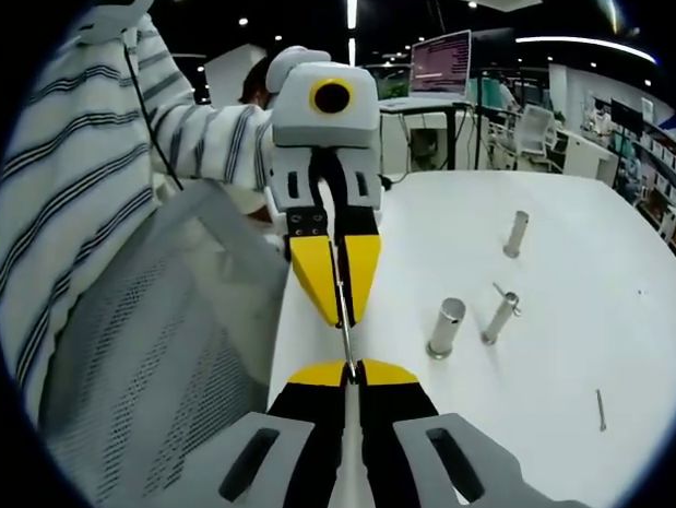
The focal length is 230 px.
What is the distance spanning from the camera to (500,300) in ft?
0.690

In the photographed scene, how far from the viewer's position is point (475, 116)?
143.1 centimetres

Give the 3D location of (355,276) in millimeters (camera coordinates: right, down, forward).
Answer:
(9, 12, 117)

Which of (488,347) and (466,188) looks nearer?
(488,347)

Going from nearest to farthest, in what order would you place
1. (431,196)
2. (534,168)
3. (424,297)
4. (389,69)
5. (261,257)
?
(424,297) → (261,257) → (431,196) → (534,168) → (389,69)

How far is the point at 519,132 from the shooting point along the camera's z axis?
1.435 metres

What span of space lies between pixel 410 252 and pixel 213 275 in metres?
0.245

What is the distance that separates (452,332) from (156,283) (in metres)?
0.263

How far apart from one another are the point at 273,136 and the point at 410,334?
21.0 cm

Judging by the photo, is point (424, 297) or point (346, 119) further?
point (424, 297)

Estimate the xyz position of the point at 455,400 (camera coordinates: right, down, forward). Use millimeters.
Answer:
(97, 122, 146)

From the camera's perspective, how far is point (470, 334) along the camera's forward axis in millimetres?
191

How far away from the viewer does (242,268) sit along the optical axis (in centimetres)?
26.7

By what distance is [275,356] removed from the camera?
21.1 cm

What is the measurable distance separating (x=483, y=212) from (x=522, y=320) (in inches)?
8.97

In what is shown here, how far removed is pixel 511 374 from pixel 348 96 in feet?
0.852

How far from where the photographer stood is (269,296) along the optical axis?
0.284 meters

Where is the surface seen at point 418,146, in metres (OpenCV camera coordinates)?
(0.845, -1.139, 2.167)

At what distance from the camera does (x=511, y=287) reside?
8.62 inches

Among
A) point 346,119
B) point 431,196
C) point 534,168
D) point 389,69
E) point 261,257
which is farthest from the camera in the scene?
point 389,69

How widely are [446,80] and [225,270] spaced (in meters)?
0.749

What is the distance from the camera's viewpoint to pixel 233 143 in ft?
0.761

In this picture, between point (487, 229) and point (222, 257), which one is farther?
point (487, 229)
